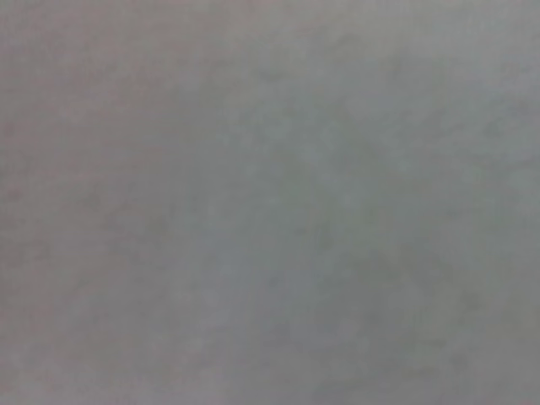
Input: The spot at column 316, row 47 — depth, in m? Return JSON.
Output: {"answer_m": 0.605}
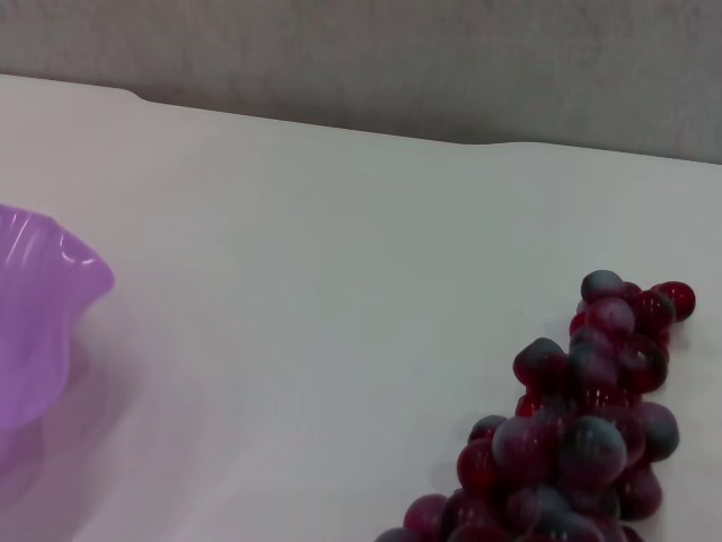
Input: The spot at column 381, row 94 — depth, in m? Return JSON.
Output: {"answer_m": 0.575}
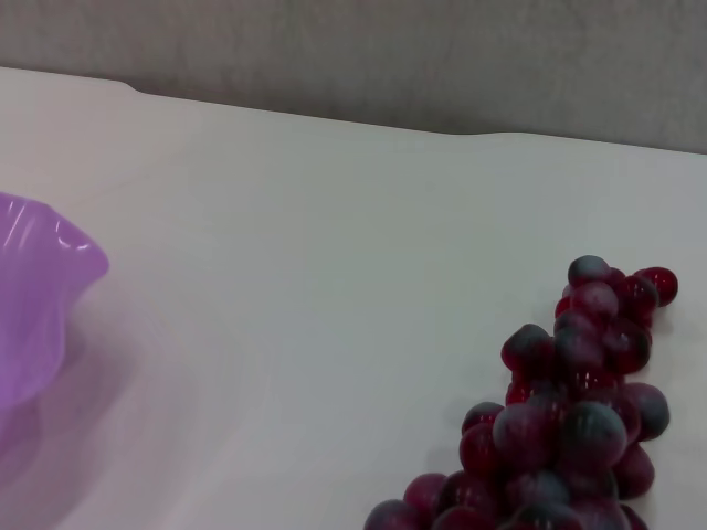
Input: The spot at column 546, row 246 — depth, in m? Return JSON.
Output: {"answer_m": 0.398}
